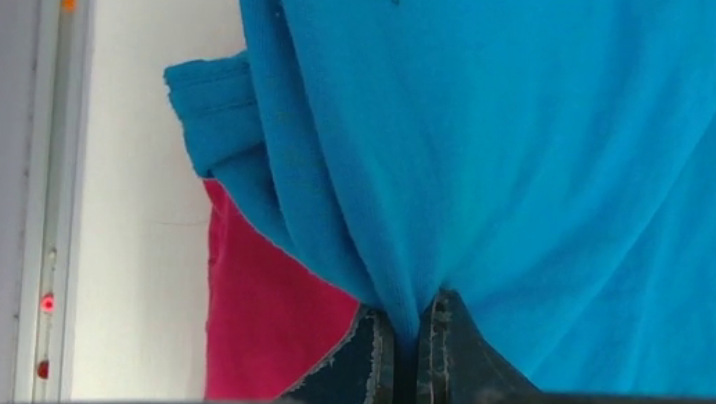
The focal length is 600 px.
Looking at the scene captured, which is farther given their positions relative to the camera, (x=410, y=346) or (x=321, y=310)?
(x=321, y=310)

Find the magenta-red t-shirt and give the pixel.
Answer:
(263, 320)

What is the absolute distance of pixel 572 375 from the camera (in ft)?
0.815

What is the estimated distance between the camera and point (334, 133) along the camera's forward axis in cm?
12.9

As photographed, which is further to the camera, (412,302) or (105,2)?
(105,2)

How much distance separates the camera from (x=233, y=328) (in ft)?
0.933

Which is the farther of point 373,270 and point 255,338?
point 255,338

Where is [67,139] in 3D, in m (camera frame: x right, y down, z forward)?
(-0.142, -0.031, 0.313)

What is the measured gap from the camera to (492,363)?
91 millimetres

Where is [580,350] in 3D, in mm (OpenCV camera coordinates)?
(98, 65, 250)

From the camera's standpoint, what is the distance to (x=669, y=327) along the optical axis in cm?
27.2

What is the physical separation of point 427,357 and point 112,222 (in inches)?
9.82

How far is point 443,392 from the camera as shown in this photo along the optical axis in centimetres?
7.9

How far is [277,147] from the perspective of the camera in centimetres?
13.2

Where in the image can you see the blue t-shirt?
(506, 126)

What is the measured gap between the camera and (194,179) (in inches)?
11.95

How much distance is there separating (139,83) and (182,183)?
0.052 metres

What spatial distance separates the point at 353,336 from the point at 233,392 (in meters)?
0.200

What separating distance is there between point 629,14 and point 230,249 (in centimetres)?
20.3
